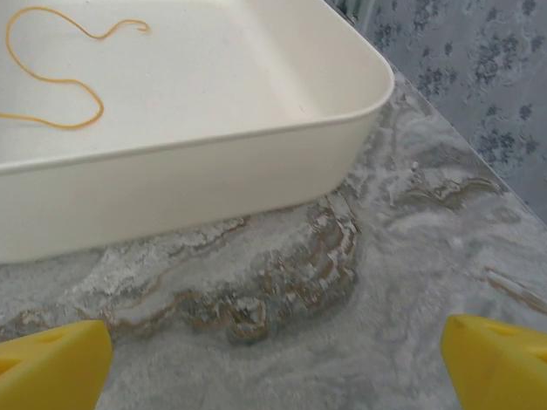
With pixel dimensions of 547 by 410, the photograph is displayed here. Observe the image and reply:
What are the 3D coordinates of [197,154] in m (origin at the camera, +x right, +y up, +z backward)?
(-0.032, 0.021, -0.142)

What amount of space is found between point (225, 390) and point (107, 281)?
8.1cm

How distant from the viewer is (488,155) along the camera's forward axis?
0.337 metres

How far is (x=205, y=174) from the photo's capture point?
0.153 m

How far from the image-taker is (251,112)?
0.898 feet

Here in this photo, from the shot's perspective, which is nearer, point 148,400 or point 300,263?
point 148,400

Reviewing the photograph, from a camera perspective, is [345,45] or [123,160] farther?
[345,45]

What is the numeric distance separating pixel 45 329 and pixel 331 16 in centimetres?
24.3

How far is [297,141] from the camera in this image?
15.7 centimetres

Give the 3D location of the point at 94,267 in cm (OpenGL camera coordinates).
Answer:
(-9.5, -3.3, -17.9)

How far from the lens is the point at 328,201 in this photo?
0.738 feet

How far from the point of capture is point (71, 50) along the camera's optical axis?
301mm

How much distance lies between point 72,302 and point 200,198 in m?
0.081

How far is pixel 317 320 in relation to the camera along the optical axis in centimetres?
17.3

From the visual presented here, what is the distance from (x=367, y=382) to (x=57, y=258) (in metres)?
0.169

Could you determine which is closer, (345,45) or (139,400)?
(139,400)

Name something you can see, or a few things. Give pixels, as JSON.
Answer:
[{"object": "single tan cable", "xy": [55, 81]}]

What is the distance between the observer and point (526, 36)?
28.8 cm
